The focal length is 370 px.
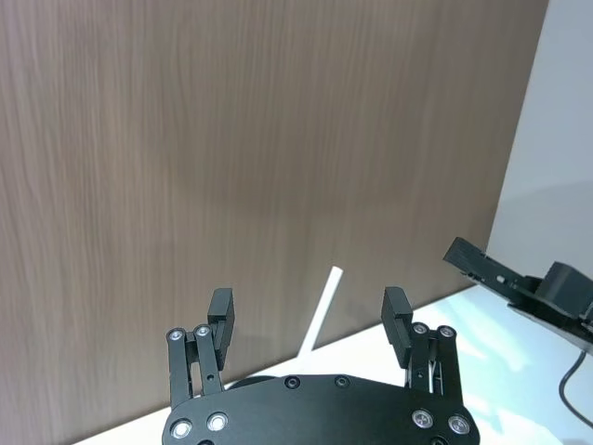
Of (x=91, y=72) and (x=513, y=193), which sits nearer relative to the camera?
(x=91, y=72)

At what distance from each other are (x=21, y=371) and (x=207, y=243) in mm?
179

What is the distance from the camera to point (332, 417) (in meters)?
0.097

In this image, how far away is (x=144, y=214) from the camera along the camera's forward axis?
313 millimetres

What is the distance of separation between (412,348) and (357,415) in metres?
0.046

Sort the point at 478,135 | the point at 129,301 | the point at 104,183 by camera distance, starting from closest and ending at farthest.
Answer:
1. the point at 104,183
2. the point at 129,301
3. the point at 478,135

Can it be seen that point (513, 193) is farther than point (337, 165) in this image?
Yes

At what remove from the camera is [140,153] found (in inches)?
11.77

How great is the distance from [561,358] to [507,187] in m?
0.327

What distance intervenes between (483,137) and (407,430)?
65.3 centimetres

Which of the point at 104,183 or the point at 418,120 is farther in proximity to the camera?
the point at 418,120

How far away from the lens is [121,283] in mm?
317

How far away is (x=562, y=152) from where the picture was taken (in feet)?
2.139

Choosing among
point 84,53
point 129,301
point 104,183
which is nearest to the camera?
point 84,53

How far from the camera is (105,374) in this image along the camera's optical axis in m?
0.333

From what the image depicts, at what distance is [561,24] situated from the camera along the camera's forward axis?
0.639 m

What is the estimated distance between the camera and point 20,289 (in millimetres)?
273

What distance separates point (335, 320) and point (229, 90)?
33.8 centimetres

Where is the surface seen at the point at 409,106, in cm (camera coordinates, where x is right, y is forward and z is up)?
(15.1, 49.1, 15.5)

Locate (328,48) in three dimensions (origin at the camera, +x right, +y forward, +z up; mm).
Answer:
(34, 385, 182)

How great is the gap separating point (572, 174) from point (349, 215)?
1.510 ft

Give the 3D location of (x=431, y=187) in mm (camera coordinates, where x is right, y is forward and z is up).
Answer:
(213, 576, 55)

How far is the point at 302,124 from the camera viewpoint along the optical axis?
39.0 centimetres
